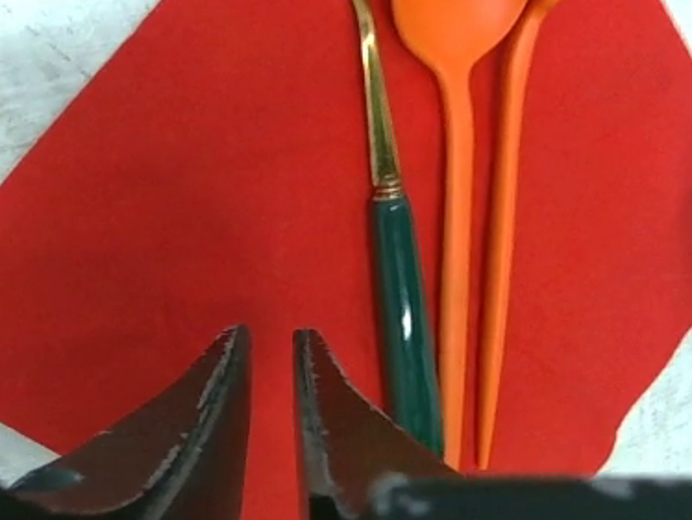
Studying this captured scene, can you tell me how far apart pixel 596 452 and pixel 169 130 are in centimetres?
18.0

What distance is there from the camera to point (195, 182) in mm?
167

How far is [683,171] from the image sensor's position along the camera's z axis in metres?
0.24

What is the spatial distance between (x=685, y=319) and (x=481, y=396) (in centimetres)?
8.9

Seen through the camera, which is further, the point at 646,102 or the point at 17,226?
the point at 646,102

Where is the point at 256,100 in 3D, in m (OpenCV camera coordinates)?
(-0.021, -0.037, 0.170)

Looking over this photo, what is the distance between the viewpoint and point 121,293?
0.540 ft

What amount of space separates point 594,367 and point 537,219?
59 millimetres

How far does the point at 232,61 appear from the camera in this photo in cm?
16.5

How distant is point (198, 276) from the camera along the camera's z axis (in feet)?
0.56

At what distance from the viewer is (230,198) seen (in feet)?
0.56

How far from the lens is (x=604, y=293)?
0.775 feet

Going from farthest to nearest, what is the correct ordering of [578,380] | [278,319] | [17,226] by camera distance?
[578,380] → [278,319] → [17,226]

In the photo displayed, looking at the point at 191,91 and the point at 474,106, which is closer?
the point at 191,91

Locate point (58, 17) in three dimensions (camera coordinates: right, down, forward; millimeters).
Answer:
(-60, -51, 147)

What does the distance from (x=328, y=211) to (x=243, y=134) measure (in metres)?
0.03

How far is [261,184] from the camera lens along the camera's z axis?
0.17 meters

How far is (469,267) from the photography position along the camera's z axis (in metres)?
0.20

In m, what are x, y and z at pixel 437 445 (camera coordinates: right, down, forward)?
(0.025, 0.052, 0.206)

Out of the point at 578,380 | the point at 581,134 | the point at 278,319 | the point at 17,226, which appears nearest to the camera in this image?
the point at 17,226

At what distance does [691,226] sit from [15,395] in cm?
21.4

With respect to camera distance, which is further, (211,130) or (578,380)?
(578,380)
